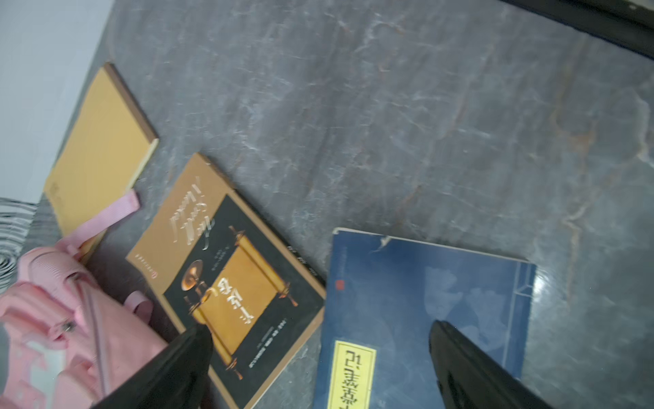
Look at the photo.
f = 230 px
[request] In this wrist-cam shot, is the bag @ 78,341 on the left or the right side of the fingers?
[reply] left
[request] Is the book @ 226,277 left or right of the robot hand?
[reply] left
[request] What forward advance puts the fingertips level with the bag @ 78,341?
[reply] 0.110 meters
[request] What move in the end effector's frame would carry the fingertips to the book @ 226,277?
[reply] 0.091 meters left; 0.078 meters down; 0.112 meters forward
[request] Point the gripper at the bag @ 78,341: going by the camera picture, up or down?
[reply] down
